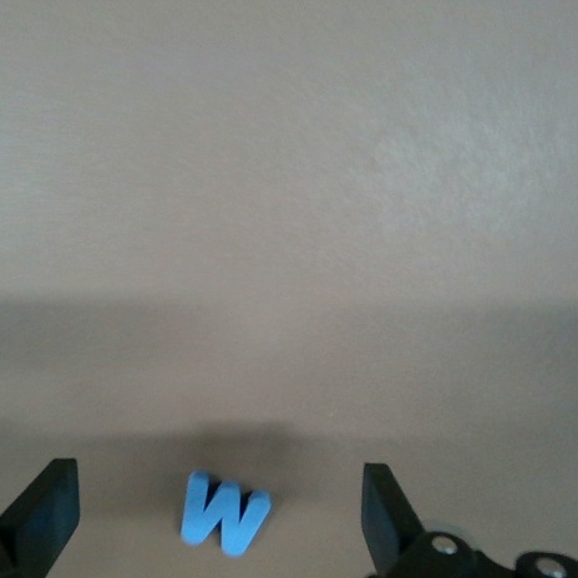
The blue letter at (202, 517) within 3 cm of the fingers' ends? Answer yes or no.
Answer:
No.
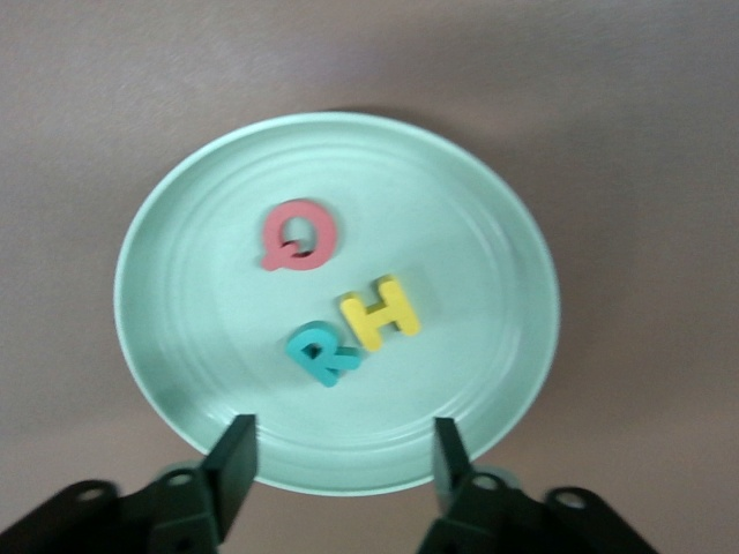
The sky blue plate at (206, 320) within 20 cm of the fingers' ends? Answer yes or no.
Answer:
Yes.
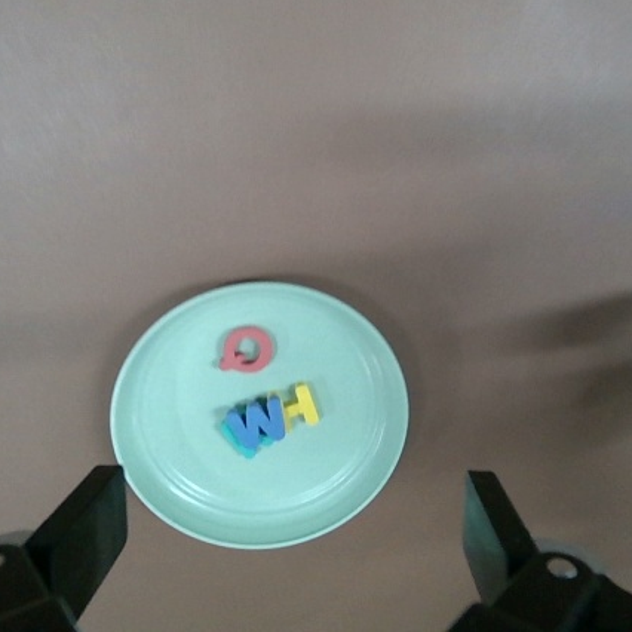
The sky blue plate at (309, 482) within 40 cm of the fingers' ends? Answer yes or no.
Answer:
Yes.
